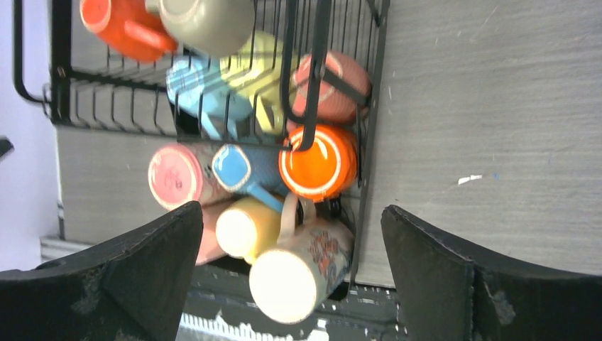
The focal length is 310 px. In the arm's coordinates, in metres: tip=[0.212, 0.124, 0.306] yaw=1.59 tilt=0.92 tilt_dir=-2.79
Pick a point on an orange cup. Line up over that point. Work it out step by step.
Orange cup: pixel (319, 170)
Going straight down, the gripper lands at: (380, 183)
Offset right in the image ≈ -0.050 m
Offset up in the image ≈ 0.019 m
Image right, in the arm's axes = (cos(yaw), sin(yaw)) = (cos(1.59), sin(1.59)) = (-0.019, 1.000)
Image up, in the arm's axes = (-sin(yaw), cos(yaw)) = (-1.000, -0.019)
Move = offset right × image right + offset up × image up = -0.050 × (-0.019, 1.000) + 0.019 × (-1.000, -0.019) = (-0.018, -0.050) m
Target = tip + move = (0.212, 0.124) + (-0.018, -0.050) = (0.194, 0.074) m
Length of the move = √((-0.018)² + (-0.050)²) = 0.053 m
Lined up to begin with (within 0.02 m)? 0.053 ≥ 0.02, so no
